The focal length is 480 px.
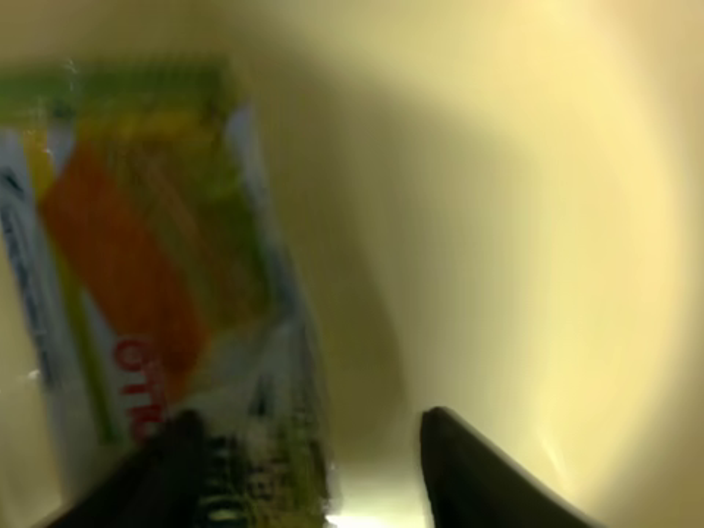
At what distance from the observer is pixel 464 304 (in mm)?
108

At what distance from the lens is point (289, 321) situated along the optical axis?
0.089 meters

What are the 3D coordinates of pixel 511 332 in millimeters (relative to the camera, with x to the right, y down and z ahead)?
(35, 15, 110)

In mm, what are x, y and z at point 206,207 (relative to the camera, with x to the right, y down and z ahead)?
(-27, -10, 85)

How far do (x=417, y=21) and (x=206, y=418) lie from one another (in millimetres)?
89

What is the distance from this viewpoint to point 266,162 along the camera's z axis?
0.096 metres

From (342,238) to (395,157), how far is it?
0.020 m

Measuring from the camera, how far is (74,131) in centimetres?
7.8

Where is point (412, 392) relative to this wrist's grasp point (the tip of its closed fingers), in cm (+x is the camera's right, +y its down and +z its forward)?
(2.3, -0.6, 1.2)

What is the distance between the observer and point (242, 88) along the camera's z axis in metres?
0.094

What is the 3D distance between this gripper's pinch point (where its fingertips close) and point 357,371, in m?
0.018

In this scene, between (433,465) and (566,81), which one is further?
(566,81)

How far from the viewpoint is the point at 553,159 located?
0.358 ft

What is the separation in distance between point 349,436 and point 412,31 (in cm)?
8.7

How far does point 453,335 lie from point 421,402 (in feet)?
0.054

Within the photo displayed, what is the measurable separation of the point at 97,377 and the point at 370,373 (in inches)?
2.15

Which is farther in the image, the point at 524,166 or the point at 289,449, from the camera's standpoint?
the point at 524,166

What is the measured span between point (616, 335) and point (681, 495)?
36 millimetres

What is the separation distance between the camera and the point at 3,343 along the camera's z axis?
0.085 m

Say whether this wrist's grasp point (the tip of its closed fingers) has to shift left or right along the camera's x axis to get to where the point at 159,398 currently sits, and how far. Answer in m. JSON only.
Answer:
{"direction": "left", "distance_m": 0.024}

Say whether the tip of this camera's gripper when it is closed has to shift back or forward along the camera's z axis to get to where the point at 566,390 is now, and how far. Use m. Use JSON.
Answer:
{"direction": "forward", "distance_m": 0.018}

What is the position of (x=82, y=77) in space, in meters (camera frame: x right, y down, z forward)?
(-0.048, -0.033, 0.080)

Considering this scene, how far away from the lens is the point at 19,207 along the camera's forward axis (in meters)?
0.076

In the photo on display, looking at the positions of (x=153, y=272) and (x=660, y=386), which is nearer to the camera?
(x=153, y=272)

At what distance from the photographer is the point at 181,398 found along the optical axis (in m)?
0.081
